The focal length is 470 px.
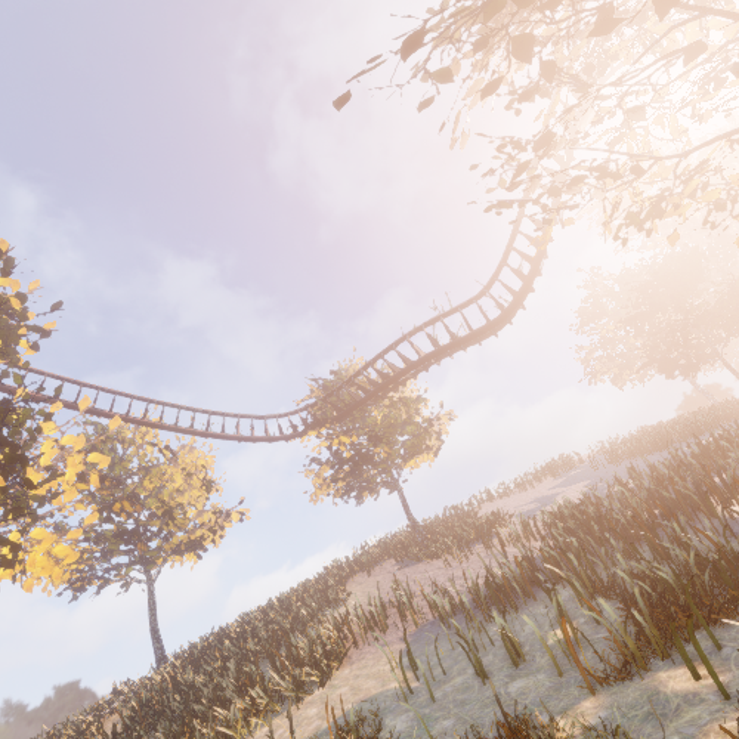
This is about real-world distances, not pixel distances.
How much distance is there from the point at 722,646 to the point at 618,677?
55.6 inches

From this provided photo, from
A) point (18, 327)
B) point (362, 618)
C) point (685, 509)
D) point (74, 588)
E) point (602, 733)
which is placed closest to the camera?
point (602, 733)

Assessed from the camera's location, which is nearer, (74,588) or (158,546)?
(158,546)

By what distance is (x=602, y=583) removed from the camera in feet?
35.4

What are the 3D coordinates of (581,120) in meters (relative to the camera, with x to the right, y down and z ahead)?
(3.52, -4.16, 7.73)

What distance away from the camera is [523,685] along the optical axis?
815 centimetres

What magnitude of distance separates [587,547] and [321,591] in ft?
58.3

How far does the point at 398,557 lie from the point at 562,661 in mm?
21137

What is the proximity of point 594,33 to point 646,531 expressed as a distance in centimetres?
960

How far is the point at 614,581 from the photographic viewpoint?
9.69 metres

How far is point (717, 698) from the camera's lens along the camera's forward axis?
5577 mm

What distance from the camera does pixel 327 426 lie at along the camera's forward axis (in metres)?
26.3

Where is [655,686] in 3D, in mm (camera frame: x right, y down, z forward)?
(3693, 4075, 6369)

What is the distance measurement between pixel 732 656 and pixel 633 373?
149 ft

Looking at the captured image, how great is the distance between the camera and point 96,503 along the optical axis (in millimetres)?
24906

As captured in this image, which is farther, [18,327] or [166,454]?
[166,454]

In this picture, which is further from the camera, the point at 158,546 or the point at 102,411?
the point at 102,411

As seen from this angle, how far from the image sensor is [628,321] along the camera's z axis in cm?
3706

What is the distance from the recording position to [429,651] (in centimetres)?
1210

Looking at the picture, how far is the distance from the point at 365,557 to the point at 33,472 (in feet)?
57.9

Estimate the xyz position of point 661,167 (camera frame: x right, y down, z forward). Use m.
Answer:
(7.82, -5.44, 12.57)

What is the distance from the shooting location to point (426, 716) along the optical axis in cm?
873

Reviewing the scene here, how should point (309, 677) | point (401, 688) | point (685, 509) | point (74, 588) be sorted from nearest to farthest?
point (401, 688) → point (685, 509) → point (309, 677) → point (74, 588)
